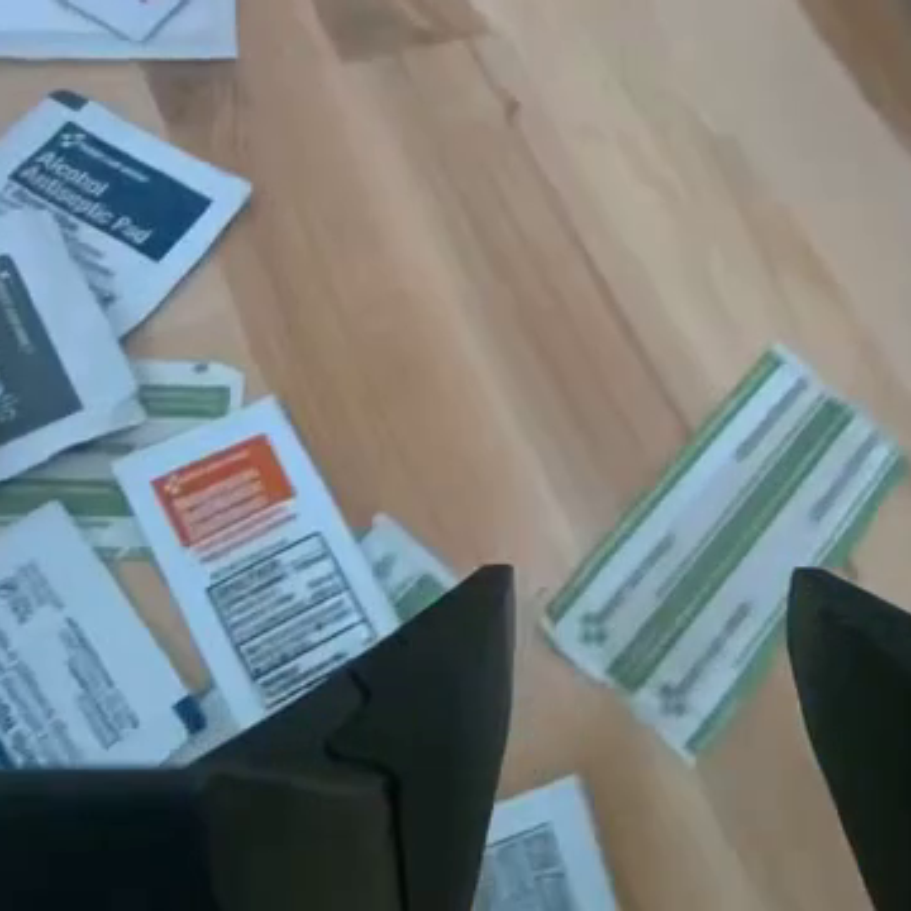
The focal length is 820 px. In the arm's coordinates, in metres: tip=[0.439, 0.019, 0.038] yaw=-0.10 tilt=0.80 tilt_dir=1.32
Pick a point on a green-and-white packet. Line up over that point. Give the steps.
Green-and-white packet: at (666, 611)
Where the gripper would land: (593, 664)
Offset right in the picture ≈ 0.014 m
Offset up in the picture ≈ 0.010 m
Picture right, in the arm's axes = (cos(yaw), sin(yaw)) = (cos(-0.10), sin(-0.10)) = (0.995, -0.100)
Picture up, in the arm's axes = (-sin(yaw), cos(yaw)) = (0.100, 0.995)
Move = offset right × picture right + offset up × picture up = 0.014 × (0.995, -0.100) + 0.010 × (0.100, 0.995) = (0.015, 0.009) m
New position = tip + move = (0.439, 0.019) + (0.015, 0.009) = (0.454, 0.028) m
Length of the move = √(0.015² + 0.009²) = 0.017 m
Already lined up (within 0.02 m)? 0.017 < 0.02, so yes
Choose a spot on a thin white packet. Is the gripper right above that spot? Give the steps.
Thin white packet: at (145, 203)
Where the gripper would land: (593, 664)
Offset right in the picture ≈ -0.097 m
Offset up in the picture ≈ 0.092 m
Picture right, in the arm's axes = (cos(yaw), sin(yaw)) = (cos(-0.10), sin(-0.10)) = (0.995, -0.100)
Picture up, in the arm's axes = (-sin(yaw), cos(yaw)) = (0.100, 0.995)
Move = offset right × picture right + offset up × picture up = -0.097 × (0.995, -0.100) + 0.092 × (0.100, 0.995) = (-0.087, 0.101) m
New position = tip + move = (0.439, 0.019) + (-0.087, 0.101) = (0.352, 0.120) m
Length of the move = √((-0.087)² + 0.101²) = 0.133 m
Lined up (within 0.02 m)? 0.133 ≥ 0.02, so no
